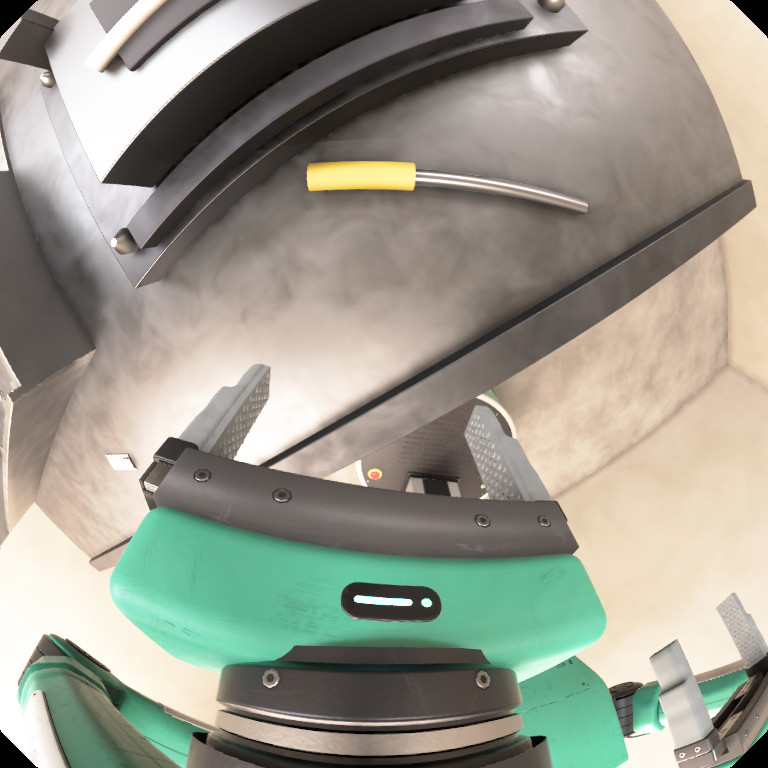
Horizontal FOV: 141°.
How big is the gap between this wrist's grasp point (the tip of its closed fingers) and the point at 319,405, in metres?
0.188

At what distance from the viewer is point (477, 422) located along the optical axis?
157mm

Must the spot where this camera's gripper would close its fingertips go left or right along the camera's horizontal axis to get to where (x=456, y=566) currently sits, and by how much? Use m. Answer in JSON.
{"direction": "right", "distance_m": 0.022}

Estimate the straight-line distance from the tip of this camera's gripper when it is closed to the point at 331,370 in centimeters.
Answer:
16.7

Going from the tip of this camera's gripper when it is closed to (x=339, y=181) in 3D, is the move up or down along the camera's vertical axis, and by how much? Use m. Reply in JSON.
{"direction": "up", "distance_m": 0.178}

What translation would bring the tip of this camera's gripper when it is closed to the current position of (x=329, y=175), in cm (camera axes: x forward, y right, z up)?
(5.0, -3.9, 18.2)

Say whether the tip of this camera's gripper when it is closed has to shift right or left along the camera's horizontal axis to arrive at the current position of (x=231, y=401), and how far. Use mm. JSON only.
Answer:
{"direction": "left", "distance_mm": 56}

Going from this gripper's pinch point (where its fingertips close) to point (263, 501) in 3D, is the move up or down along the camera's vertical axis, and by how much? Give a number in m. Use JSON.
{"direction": "down", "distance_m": 0.017}

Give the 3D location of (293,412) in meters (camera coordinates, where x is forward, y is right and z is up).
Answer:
(0.344, -0.103, -0.032)

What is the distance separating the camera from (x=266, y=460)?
0.375m

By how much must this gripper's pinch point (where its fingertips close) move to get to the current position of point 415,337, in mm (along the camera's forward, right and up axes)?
(144, 38, 56)

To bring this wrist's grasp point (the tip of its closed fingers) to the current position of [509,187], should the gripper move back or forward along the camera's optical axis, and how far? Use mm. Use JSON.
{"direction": "forward", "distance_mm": 62}

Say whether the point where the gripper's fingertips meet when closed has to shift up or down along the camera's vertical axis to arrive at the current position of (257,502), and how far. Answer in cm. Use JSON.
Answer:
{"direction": "down", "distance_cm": 1.7}

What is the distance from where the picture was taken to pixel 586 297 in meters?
0.270

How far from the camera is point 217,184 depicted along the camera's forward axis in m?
0.196

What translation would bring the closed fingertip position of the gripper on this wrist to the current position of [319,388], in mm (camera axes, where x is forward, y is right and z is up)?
(167, -63, 5)

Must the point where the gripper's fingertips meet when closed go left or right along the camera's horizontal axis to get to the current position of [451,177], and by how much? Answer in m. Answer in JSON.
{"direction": "right", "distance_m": 0.064}

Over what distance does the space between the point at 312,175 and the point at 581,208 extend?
0.257 metres
